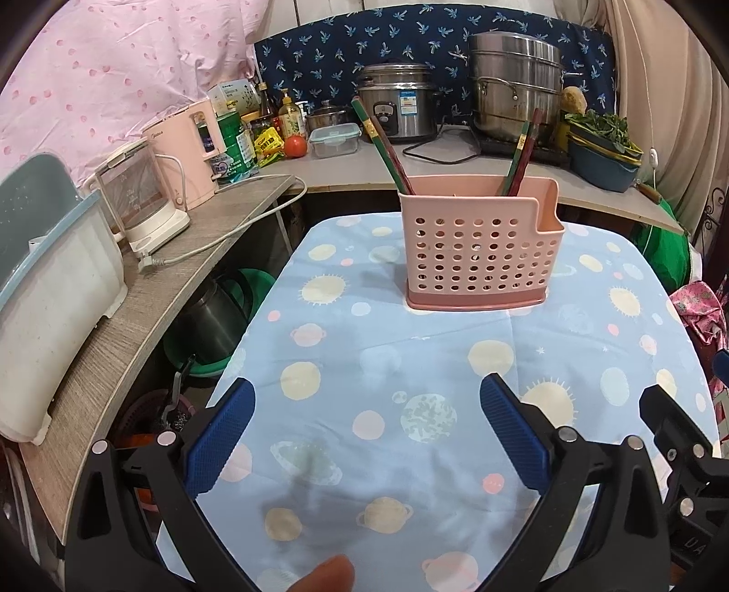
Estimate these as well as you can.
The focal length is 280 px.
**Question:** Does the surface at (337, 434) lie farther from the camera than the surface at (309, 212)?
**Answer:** no

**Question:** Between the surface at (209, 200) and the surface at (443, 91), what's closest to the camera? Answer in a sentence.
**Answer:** The surface at (209, 200) is closer to the camera.

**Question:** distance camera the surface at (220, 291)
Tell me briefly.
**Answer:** 22 in.

